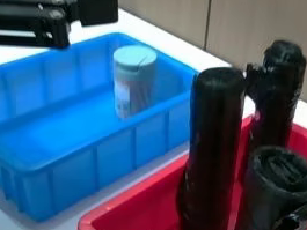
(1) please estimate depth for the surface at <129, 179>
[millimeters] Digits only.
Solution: 483
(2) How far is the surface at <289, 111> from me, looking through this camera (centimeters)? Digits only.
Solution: 41.1
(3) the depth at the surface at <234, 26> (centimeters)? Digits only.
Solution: 67.3
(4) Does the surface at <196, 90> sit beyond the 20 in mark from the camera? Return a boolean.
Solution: false
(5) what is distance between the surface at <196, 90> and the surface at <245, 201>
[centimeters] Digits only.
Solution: 9.9
